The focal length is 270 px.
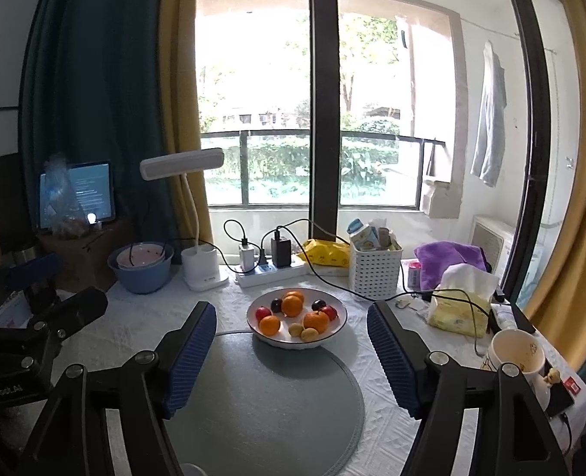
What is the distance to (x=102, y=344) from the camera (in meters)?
0.364

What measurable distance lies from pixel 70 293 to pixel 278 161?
182.0cm

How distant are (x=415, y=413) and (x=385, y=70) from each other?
2.388 meters

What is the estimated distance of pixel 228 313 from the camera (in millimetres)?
505

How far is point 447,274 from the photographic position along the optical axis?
44.2 cm

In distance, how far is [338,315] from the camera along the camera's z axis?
46.8cm

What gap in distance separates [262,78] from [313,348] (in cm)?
195.4

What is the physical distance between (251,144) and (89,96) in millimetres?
1590

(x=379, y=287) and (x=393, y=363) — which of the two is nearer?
(x=393, y=363)

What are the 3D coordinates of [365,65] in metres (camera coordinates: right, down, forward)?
(0.607, -1.425, 1.802)

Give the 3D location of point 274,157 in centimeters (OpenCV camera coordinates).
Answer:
(-14.5, -64.8, 206.0)

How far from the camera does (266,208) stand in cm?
216.3

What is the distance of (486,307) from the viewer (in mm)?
378

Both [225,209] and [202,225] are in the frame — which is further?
[225,209]

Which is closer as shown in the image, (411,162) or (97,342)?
(97,342)

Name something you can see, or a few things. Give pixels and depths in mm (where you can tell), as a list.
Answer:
- white basket (375,266): 509 mm
- mug (514,357)
- white bowl (340,311): 472 mm
- tablet (79,193): 548 mm
- tissue pack (459,311): 405 mm
- desk lamp (204,272): 612 mm

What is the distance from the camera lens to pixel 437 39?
61.80 inches

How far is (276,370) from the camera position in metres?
0.364
